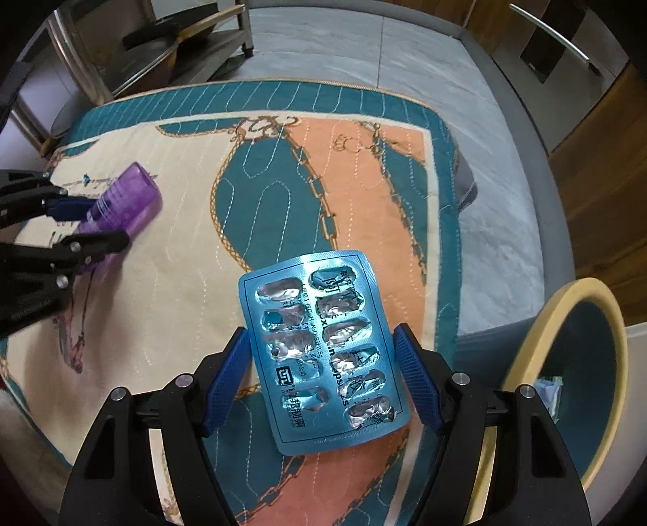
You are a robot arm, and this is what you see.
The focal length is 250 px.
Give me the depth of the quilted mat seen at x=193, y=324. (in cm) 12.5 cm
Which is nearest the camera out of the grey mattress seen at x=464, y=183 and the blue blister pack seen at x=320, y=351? the blue blister pack
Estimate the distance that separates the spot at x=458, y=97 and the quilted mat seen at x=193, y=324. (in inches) 33.6 in
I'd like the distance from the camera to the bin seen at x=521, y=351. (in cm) 10.4 cm
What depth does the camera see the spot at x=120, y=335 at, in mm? 119 mm
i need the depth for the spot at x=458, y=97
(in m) 0.552 m
